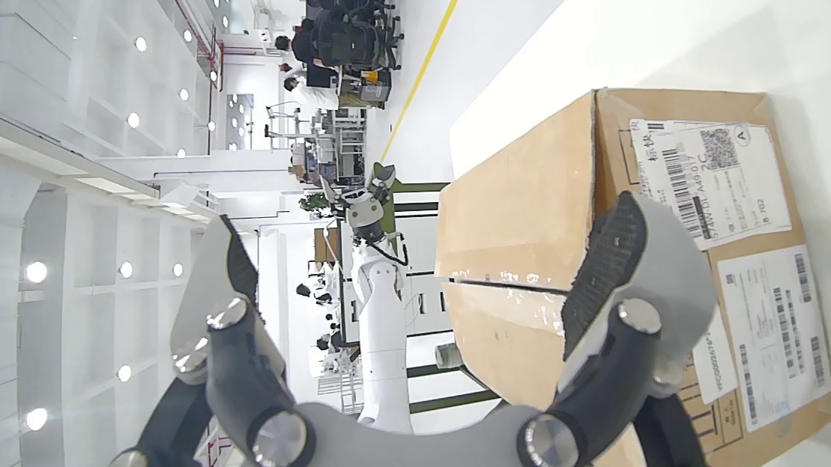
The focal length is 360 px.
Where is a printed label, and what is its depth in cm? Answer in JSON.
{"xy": [716, 174], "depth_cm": 22.1}
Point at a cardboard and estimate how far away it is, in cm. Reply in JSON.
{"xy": [517, 220], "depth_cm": 29.8}
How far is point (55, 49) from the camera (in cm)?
364.3
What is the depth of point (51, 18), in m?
3.48
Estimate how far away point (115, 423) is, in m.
4.61
